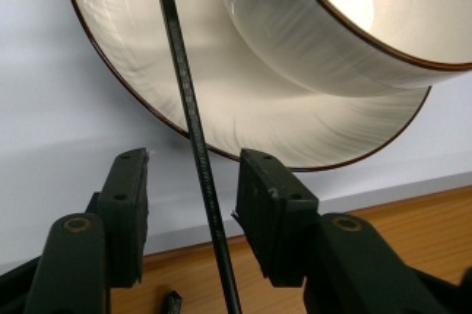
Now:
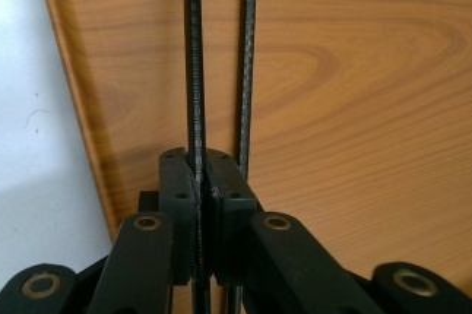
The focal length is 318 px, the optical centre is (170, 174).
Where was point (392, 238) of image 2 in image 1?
out of view
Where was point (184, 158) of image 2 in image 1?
on the gripper
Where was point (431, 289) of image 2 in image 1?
on the gripper
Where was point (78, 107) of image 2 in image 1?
out of view
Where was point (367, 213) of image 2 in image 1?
out of view
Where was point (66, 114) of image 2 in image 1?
out of view
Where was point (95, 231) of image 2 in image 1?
out of view
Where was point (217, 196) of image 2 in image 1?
on the gripper
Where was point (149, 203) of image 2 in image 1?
on the gripper
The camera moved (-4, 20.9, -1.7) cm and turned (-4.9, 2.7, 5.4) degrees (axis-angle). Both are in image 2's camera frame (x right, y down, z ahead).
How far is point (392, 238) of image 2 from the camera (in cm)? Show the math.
Match in image 1: out of view, so can't triangulate
Estimated depth ~ 14.0 cm
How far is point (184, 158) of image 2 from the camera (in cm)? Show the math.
Match in image 1: it moves with the camera, so can't triangulate
Estimated depth ~ 9.6 cm
